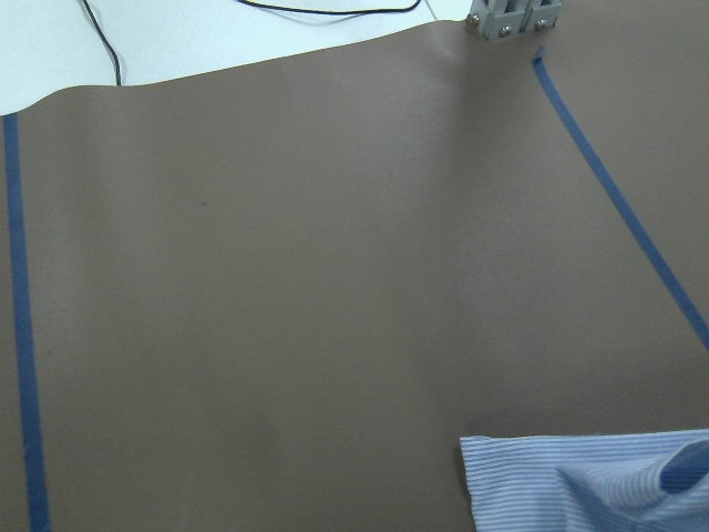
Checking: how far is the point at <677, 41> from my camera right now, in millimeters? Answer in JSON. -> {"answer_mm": 435}
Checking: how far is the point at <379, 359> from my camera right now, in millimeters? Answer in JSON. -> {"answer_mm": 307}
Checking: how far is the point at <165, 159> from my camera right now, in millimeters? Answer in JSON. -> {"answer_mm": 362}
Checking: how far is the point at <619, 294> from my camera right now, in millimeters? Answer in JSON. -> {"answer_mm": 332}
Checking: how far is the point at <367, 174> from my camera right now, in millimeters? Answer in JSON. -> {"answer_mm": 364}
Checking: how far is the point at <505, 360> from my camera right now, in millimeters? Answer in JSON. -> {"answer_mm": 310}
